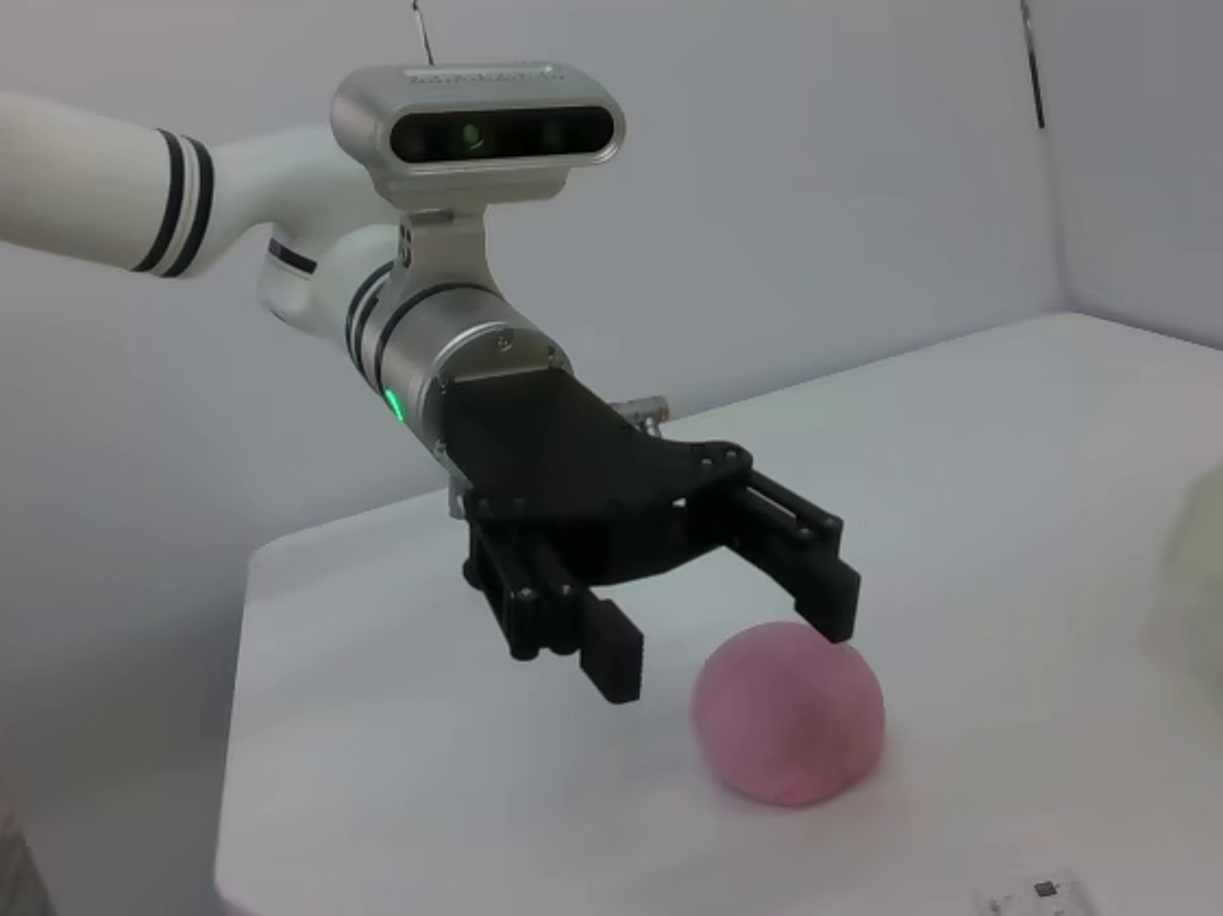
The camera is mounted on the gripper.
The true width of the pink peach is 6.8 centimeters.
